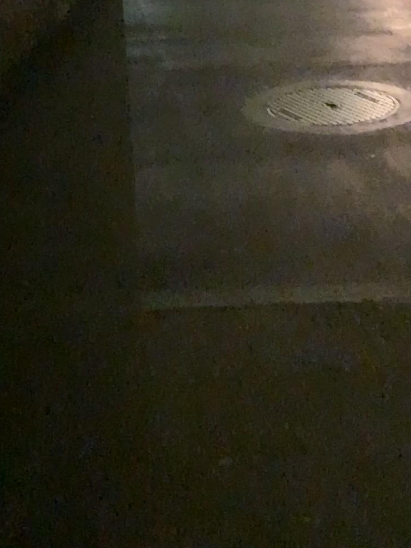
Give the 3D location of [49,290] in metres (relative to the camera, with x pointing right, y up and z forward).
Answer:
(-0.54, -0.05, 3.10)

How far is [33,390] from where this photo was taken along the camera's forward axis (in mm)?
2555

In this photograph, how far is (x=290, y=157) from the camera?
4075mm

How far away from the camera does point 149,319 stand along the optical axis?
2.89 meters

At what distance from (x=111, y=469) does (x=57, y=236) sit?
146 centimetres

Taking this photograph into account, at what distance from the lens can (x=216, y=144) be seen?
4301 mm

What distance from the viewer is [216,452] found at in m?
2.26

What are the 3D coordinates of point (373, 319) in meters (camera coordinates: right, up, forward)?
(0.53, -0.14, 2.79)

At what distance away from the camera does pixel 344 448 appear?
7.37 ft

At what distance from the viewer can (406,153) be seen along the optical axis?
13.2 ft

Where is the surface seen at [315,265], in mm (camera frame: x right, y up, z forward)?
(391, 30, 3144)

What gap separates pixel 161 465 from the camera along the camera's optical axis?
2.23 metres

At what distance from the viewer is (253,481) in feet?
7.08
